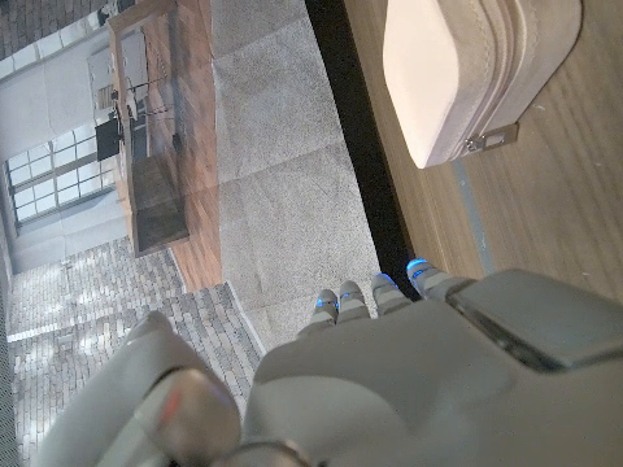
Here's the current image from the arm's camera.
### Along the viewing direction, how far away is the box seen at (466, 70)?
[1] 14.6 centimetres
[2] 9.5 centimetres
1

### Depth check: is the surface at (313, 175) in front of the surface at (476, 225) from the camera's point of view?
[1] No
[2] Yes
1

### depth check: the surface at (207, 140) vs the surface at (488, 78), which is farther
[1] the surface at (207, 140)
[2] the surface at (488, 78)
1

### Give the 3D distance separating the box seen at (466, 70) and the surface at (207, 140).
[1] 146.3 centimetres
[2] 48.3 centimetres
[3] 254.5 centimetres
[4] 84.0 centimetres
2

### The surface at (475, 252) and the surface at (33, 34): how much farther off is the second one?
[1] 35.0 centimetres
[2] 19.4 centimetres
1

